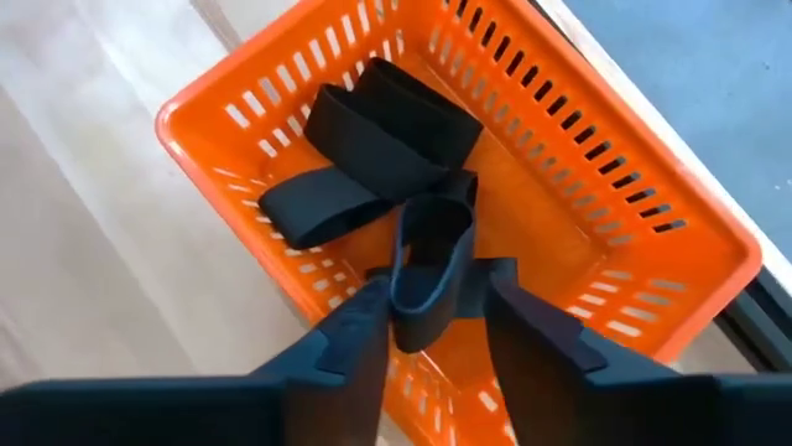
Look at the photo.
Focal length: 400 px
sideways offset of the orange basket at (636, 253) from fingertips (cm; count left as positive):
-7.8
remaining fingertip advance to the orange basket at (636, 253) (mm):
43
